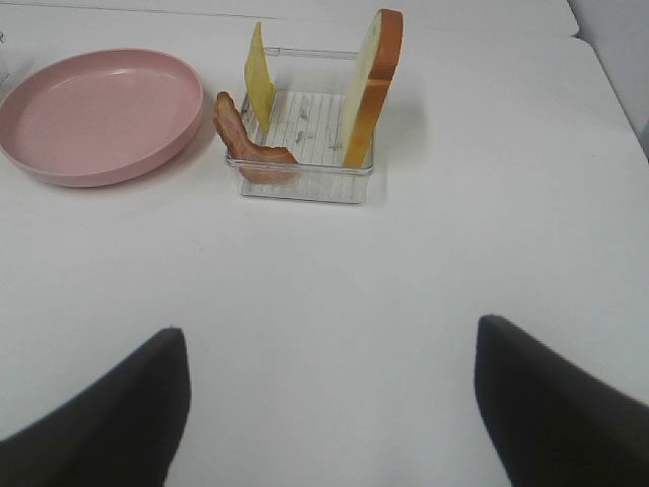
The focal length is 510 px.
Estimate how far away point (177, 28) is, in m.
0.67
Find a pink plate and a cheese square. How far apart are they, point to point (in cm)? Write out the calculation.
Pink plate: pixel (61, 172), depth ~ 48.5 cm
Cheese square: pixel (260, 86), depth ~ 52.8 cm
Offset across the image ~ 20.5 cm
Depth offset = 52.8 - 48.5 = 4.3 cm
Total distance = sqrt(offset across the image**2 + depth offset**2) = sqrt(20.5**2 + 4.3**2) = 20.9 cm
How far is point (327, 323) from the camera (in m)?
0.40
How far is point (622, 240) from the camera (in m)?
0.45
